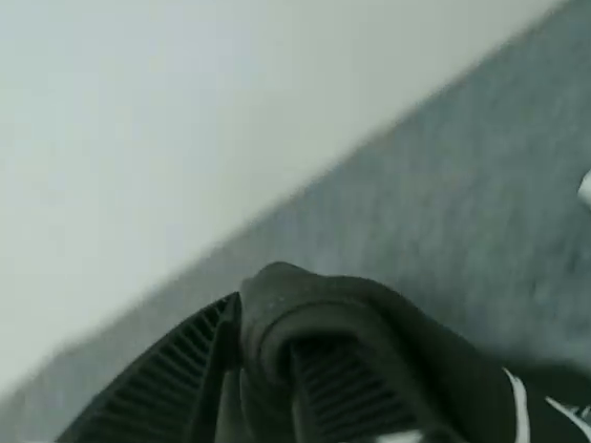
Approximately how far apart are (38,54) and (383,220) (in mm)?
346

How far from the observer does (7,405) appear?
18.95 inches

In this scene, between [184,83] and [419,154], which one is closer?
[184,83]

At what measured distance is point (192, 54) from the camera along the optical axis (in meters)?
0.434

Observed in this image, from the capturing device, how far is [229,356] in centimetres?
11.7

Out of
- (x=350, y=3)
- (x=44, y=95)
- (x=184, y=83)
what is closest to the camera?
(x=44, y=95)

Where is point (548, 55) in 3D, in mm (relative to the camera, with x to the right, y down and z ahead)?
(317, -209, 608)

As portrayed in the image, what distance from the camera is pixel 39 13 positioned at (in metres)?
0.352

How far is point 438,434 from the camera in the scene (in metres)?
0.079

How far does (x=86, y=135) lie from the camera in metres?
0.406

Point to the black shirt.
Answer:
(387, 338)

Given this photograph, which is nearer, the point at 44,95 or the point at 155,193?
the point at 44,95

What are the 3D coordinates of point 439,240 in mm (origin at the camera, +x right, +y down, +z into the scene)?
(137, 19, 457)

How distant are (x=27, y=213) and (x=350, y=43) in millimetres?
368

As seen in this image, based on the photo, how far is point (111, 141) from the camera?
1.381ft

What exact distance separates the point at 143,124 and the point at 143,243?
0.125 meters

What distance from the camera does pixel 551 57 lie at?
60.2cm

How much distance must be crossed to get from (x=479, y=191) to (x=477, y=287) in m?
0.119
